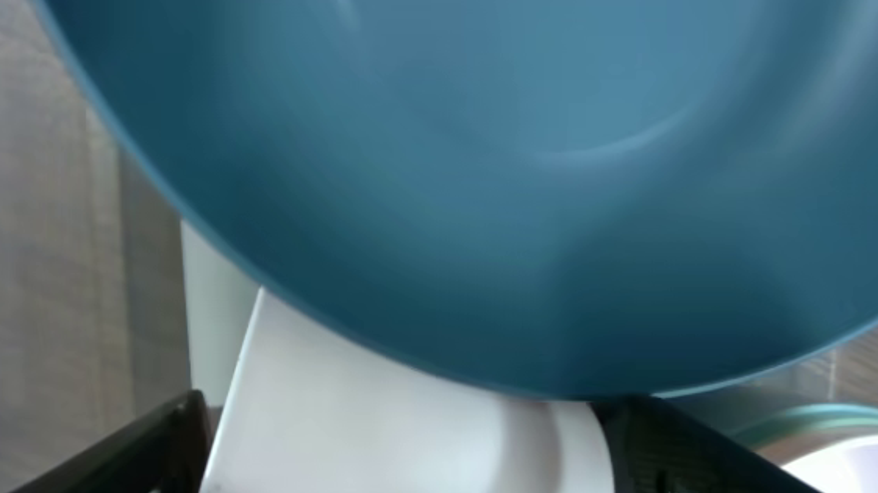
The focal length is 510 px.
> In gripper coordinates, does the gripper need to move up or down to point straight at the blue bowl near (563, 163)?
Up.
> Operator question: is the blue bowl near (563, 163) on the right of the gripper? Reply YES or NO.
YES.
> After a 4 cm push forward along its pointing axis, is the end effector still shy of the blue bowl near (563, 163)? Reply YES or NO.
YES.
